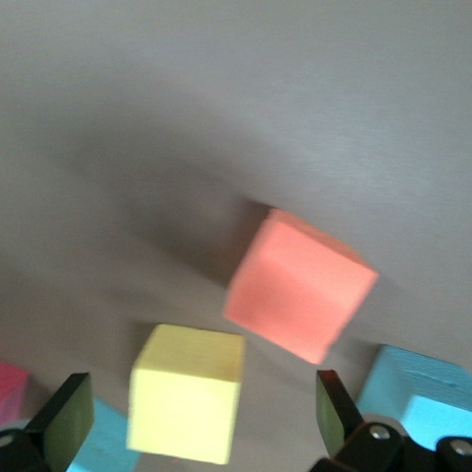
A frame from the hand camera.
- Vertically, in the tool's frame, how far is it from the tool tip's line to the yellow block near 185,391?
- Down by 3.7cm
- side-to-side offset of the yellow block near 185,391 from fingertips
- Left by 1.5cm
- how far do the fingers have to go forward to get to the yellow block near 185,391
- 5.5cm
